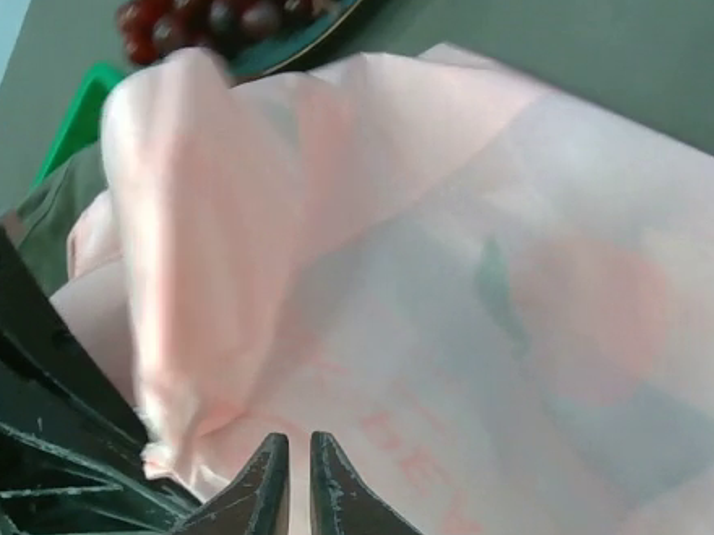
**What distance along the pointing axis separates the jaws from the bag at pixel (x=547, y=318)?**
10.6 cm

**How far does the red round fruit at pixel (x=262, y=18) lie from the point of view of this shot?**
34.4 cm

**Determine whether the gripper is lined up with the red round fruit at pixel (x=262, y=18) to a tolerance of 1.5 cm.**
no

